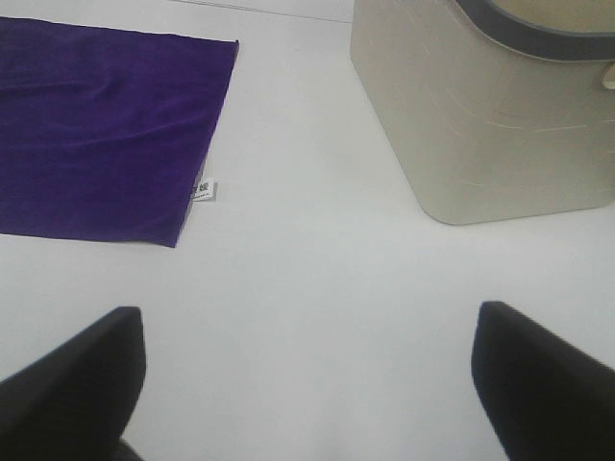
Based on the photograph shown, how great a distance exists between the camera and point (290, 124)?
0.504 m

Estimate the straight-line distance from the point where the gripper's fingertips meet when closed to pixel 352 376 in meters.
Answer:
0.235

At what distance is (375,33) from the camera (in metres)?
0.491

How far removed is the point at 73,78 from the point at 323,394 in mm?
427

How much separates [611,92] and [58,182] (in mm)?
442

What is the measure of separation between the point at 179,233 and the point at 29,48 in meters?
0.331

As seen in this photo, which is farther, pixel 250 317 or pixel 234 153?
pixel 234 153

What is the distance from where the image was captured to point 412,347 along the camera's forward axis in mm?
355

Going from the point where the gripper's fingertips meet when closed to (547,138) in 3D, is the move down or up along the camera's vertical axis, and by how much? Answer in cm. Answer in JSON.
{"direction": "up", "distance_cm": 8.6}

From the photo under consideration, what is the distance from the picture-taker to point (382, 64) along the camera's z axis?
1.575 feet

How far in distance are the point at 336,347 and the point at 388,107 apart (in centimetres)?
25.0

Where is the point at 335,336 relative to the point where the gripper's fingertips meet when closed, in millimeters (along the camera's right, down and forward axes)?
(21, 60, 236)

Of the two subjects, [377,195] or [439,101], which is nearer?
[439,101]

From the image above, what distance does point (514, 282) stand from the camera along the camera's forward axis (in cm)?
39.8

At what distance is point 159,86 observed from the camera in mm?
531

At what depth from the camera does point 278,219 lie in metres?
0.423

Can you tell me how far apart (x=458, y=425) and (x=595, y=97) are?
0.237 metres

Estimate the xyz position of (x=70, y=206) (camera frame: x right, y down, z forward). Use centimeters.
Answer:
(-20.4, -0.7, 41.7)

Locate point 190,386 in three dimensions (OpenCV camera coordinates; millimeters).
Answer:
(-79, 117, 327)

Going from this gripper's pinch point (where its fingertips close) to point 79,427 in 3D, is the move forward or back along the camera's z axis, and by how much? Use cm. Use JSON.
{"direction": "back", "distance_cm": 3.2}

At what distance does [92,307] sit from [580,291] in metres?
0.386

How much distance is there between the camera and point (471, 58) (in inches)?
12.76

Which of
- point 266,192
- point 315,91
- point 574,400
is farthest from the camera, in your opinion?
point 315,91

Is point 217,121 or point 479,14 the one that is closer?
point 479,14

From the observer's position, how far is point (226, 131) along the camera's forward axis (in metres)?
0.491

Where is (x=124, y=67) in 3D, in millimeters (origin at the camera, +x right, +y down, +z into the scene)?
(-207, -165, 548)

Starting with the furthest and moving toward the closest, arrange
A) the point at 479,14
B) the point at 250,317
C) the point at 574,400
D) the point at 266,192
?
1. the point at 266,192
2. the point at 250,317
3. the point at 479,14
4. the point at 574,400
